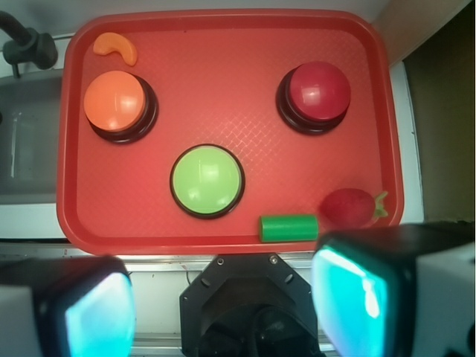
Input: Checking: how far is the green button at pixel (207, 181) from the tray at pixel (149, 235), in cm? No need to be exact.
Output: 10 cm
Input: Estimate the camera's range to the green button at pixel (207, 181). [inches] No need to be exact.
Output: 10 in
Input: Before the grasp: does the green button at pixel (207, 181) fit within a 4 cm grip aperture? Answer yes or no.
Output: no
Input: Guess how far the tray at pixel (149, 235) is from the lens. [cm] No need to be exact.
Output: 29 cm
